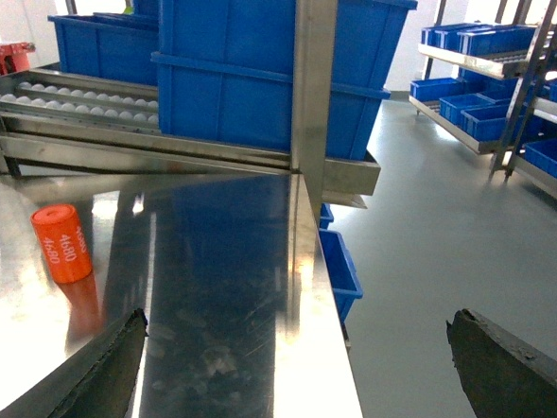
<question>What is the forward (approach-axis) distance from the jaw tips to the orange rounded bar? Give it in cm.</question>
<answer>28.0</answer>
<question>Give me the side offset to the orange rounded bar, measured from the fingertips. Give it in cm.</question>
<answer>23.7 left</answer>
